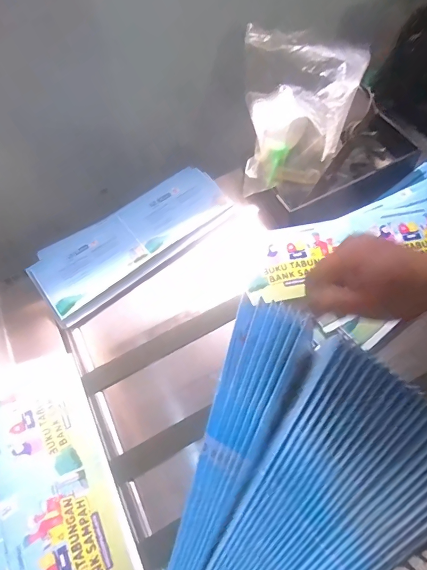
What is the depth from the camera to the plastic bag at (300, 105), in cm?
59.6
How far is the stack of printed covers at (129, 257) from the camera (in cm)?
60.7
